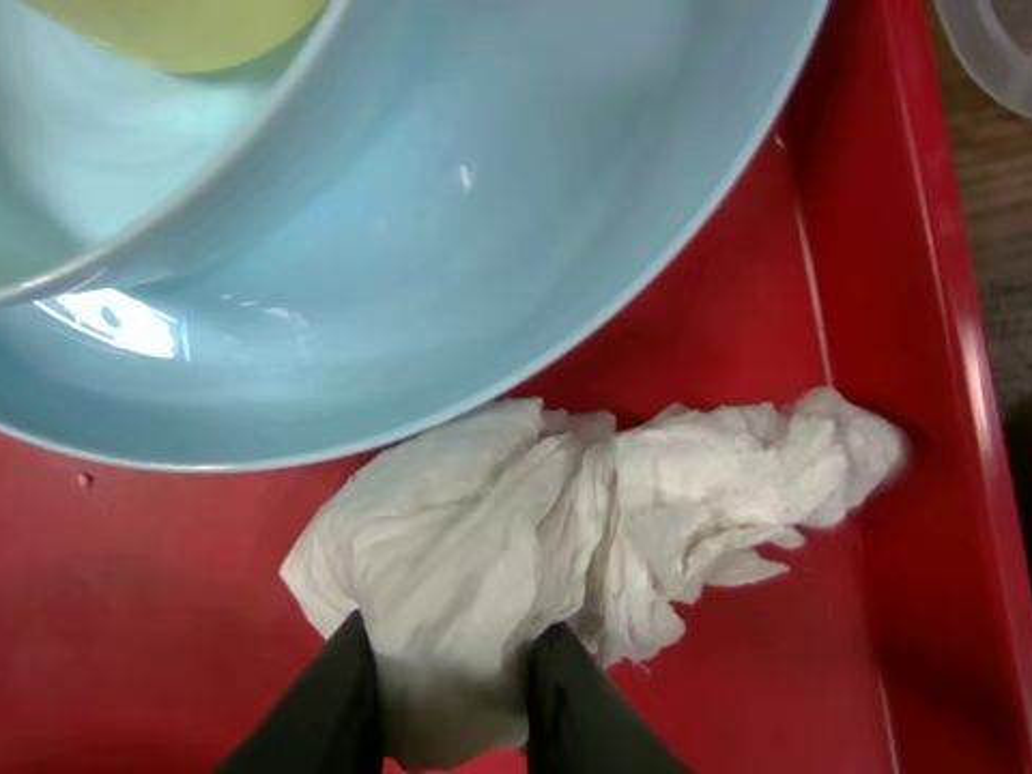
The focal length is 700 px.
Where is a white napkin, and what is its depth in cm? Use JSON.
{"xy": [534, 519], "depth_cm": 9.2}
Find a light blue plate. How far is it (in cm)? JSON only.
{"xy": [549, 162], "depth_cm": 11.5}
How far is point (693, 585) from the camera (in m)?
0.10
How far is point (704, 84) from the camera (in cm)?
10.1
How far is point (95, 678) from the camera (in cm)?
12.8
